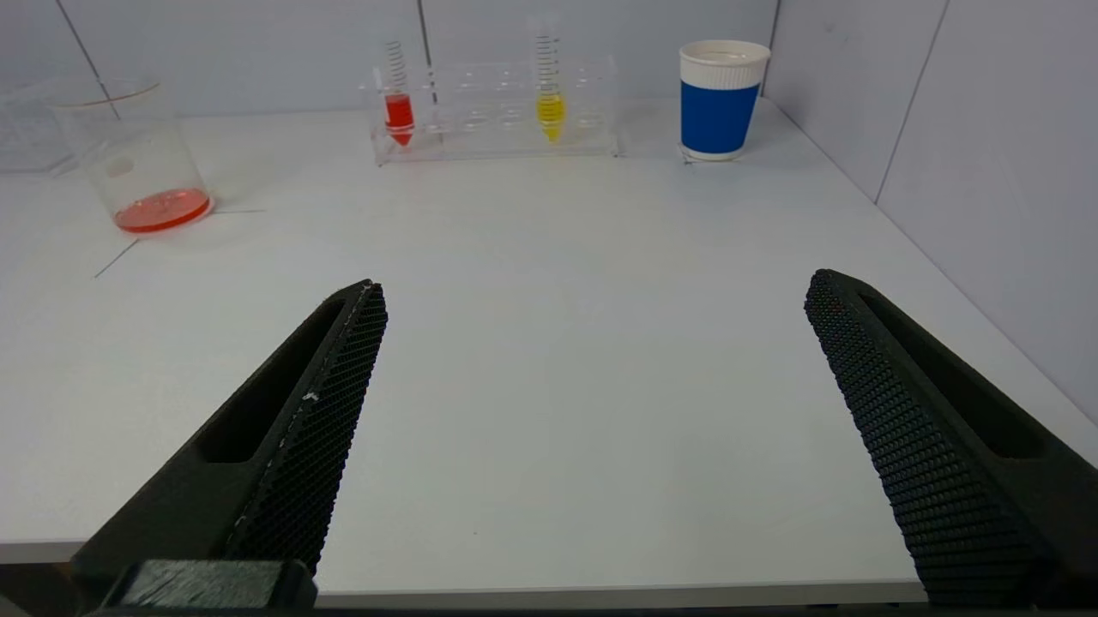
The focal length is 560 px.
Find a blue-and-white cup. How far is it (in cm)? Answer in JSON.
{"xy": [722, 65], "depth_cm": 45.9}
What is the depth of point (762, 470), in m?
0.25
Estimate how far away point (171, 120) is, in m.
0.44
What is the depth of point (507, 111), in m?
0.61
